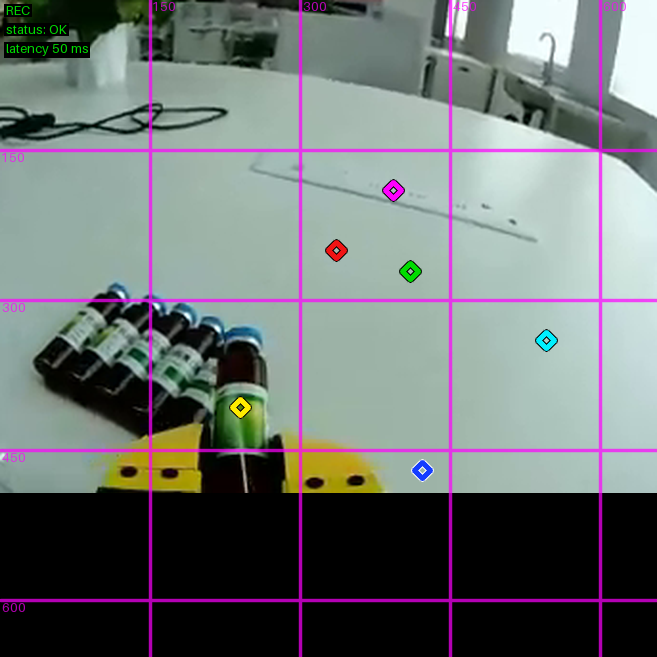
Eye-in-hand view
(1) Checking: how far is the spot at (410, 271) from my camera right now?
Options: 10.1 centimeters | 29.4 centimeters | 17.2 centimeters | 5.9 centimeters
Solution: 29.4 centimeters
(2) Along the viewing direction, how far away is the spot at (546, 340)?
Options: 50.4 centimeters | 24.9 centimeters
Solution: 24.9 centimeters
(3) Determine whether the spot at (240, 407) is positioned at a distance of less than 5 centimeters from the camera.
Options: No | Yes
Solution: No
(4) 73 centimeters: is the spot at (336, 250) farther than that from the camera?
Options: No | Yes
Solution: No
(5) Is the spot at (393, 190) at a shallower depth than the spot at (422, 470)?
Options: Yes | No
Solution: No
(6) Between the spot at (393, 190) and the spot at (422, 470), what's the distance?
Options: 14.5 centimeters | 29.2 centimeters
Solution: 29.2 centimeters
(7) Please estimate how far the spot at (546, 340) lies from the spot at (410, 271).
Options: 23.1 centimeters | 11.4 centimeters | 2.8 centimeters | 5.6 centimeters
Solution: 11.4 centimeters
